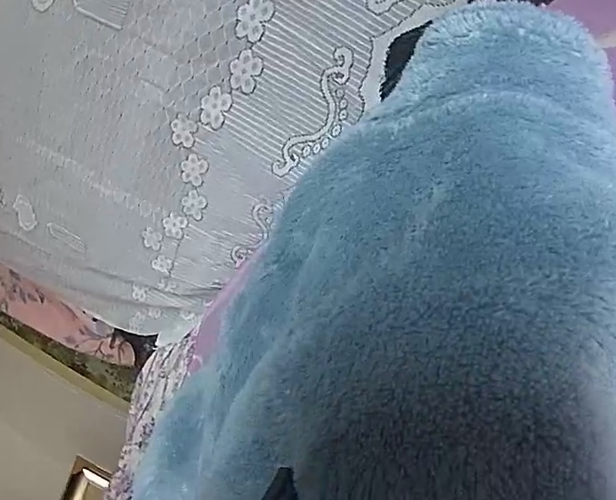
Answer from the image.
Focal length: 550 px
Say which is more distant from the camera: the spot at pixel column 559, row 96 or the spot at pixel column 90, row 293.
The spot at pixel column 90, row 293.
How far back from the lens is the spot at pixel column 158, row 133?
Approx. 25.4 inches.
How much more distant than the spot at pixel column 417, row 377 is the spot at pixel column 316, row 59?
Approx. 16.0 inches.
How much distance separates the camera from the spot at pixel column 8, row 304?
Approx. 61.3 inches.
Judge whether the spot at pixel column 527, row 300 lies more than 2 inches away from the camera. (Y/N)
Y.
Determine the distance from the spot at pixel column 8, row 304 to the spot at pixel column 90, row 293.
Approx. 29.6 inches.
